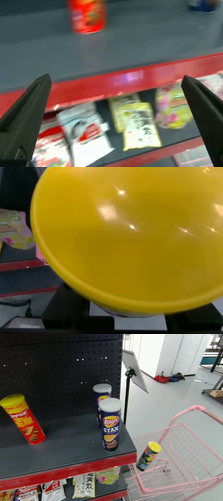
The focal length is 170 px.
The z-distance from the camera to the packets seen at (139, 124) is 649 millimeters.
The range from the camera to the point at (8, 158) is 65 millimeters.
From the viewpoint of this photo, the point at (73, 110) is 644 millimeters away.
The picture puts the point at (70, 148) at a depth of 581 millimeters.
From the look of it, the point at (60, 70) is 274 millimeters from the camera.
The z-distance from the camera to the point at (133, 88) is 292 millimeters.
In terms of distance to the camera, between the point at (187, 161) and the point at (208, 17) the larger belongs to the point at (187, 161).
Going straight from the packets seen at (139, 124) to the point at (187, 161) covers 564 millimeters.
